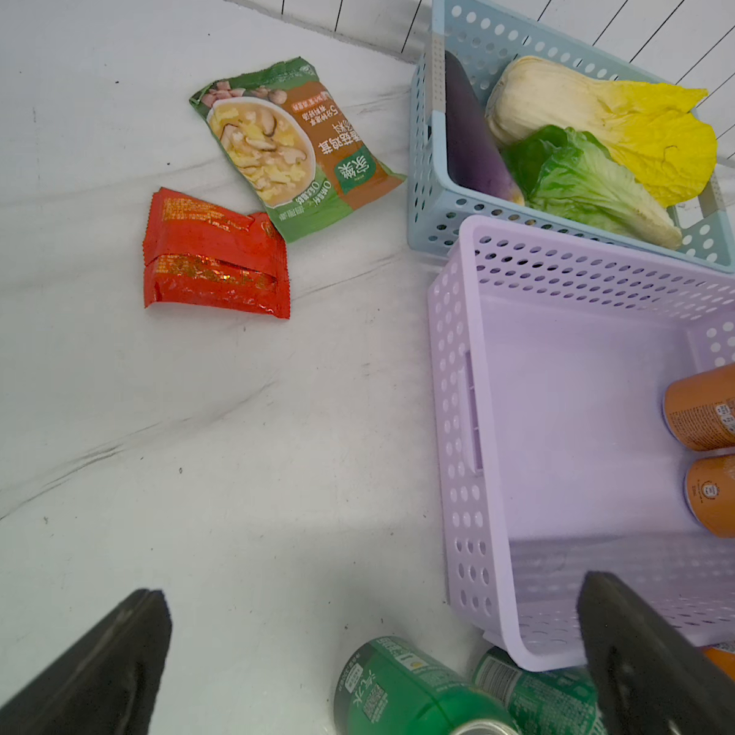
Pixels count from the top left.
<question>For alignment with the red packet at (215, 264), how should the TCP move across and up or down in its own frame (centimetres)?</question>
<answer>9 centimetres to the left, then 2 centimetres up</answer>
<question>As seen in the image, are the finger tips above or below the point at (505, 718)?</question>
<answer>above</answer>
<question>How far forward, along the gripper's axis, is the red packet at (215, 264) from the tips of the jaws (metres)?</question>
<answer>0.22 metres</answer>
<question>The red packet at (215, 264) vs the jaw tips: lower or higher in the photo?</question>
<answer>higher</answer>
